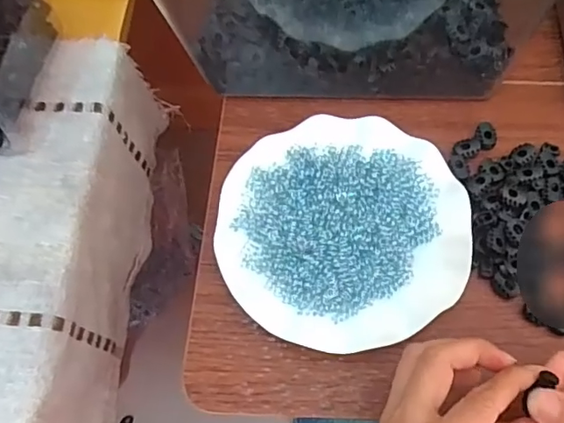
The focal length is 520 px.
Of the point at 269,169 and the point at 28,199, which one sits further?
the point at 28,199

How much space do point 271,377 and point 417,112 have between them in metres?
0.252

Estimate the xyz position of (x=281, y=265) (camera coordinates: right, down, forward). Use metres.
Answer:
(0.001, 0.040, 0.378)

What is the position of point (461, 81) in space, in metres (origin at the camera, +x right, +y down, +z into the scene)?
(0.146, -0.105, 0.412)

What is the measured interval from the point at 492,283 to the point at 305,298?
0.140 m

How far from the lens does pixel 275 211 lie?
39.5 centimetres

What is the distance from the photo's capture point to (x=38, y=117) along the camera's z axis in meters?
0.507

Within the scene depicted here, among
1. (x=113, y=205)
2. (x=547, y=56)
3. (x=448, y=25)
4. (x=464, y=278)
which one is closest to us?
(x=464, y=278)

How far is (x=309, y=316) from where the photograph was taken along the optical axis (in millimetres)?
361

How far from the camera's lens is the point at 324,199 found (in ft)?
1.279

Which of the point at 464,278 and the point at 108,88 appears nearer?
the point at 464,278

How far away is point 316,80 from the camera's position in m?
0.437

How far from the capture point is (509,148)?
1.351ft

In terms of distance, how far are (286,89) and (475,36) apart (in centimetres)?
15.7

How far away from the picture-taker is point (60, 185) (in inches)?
18.64

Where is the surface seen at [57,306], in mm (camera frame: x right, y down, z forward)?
(-175, 76, 435)

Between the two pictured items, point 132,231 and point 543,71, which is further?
point 132,231

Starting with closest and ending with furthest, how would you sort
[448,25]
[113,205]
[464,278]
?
[464,278]
[448,25]
[113,205]

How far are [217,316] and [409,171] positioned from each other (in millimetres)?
184

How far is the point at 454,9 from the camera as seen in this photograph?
414mm

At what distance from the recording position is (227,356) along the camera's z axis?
0.385 meters

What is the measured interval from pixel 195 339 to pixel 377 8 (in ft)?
1.048

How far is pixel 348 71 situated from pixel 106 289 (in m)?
0.297
